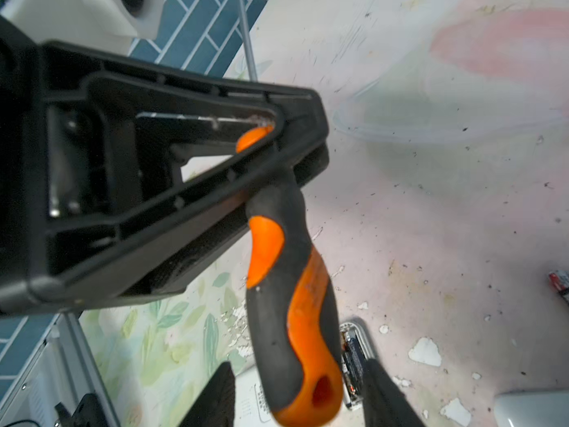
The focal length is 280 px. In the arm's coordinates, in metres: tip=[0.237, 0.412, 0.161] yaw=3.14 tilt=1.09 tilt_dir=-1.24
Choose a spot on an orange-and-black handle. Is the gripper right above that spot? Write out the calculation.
Orange-and-black handle: at (291, 302)
Going straight down, the gripper lands at: (398, 381)
Offset right in the image ≈ 0.018 m, ignoring height (the point only appears left of the landing spot because of the viewpoint)
Offset up in the image ≈ 0.014 m
Image right, in the arm's axes = (cos(yaw), sin(yaw)) = (cos(3.14), sin(3.14)) = (-1.000, 0.002)
Image up, in the arm's axes = (-sin(yaw), cos(yaw)) = (-0.002, -1.000)
Move = offset right * image right + offset up * image up = 0.018 * (-1.000, 0.002) + 0.014 * (-0.002, -1.000) = (-0.018, -0.014) m
Target = tip + move = (0.237, 0.412) + (-0.018, -0.014) = (0.219, 0.398) m
Length of the move = sqrt((-0.018)^2 + (-0.014)^2) = 0.023 m
Lined up (within 0.02 m)? 0.023 >= 0.02, so no
